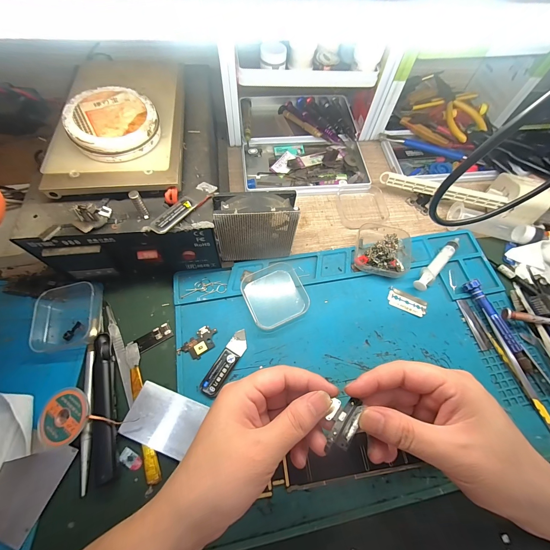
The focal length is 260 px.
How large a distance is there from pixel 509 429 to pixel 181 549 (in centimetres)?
21.3

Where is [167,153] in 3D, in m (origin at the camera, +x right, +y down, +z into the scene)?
(-0.098, -0.111, 0.241)

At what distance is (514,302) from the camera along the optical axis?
0.30 m

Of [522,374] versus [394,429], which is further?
[522,374]

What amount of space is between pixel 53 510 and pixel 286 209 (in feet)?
1.01

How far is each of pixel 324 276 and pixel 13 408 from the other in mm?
309

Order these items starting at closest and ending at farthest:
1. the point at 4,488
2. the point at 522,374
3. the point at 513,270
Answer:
1. the point at 4,488
2. the point at 522,374
3. the point at 513,270

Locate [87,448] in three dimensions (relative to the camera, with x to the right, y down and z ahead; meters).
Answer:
(-0.158, 0.147, 0.222)

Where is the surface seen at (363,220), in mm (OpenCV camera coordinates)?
(119, -73, 353)

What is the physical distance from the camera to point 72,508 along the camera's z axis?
20.8cm

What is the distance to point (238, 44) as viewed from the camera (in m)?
0.30

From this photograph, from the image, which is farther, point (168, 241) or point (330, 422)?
point (168, 241)

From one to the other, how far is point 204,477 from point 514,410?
0.29 metres

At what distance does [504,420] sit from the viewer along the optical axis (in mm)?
173

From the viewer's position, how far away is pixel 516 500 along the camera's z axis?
0.15 m

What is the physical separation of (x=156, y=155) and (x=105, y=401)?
0.735ft

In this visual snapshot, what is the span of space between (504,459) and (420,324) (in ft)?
0.46

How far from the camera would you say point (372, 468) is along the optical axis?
22.8 centimetres

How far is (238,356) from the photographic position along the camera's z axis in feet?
0.86

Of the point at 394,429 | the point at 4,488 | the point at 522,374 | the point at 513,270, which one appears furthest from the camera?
the point at 513,270

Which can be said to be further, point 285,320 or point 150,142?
point 285,320

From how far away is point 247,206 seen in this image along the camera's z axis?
9.48 inches

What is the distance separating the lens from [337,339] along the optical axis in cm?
27.8
